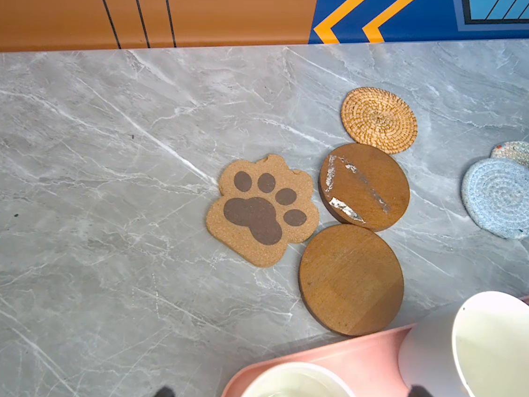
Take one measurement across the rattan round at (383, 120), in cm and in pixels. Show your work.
Physical size ~ 10.8 cm
Edges: (342, 105), (417, 133)
Size in pixels = sqrt((417 - 342)**2 + (133 - 105)**2) = 80 px
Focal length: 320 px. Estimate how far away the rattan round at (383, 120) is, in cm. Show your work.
Distance from the camera = focal length * physical size / size in pixels = 320 * 10.8 / 80 = 43.2 cm
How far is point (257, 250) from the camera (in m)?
0.321
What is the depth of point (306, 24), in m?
0.476
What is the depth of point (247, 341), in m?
0.290
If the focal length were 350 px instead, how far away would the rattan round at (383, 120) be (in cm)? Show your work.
Distance from the camera = focal length * physical size / size in pixels = 350 * 10.8 / 80 = 47.3 cm
